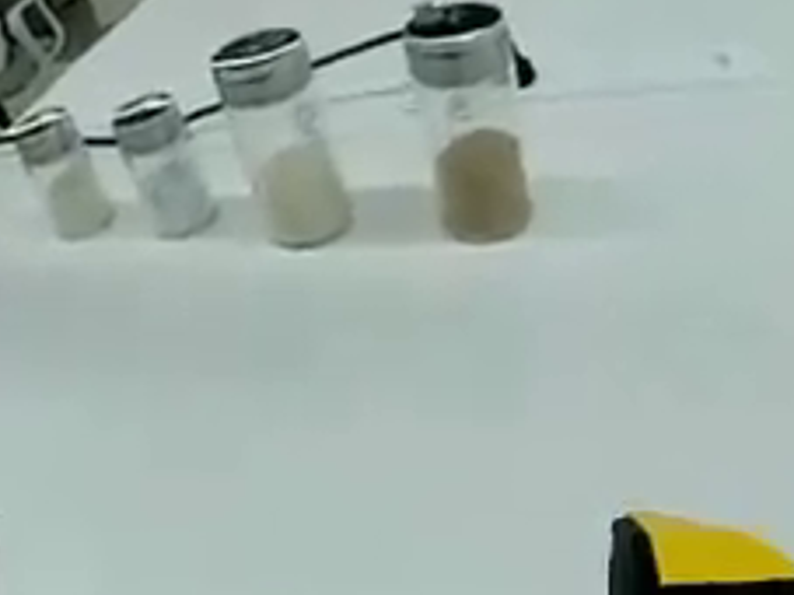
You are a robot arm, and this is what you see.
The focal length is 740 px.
Range to the seasoning bottle at pixel [264, 75]?
389 mm

the seasoning bottle at pixel [264, 75] broader than 30 mm
(Y/N)
Y

real length of the seasoning bottle at pixel [264, 75]?
129 mm

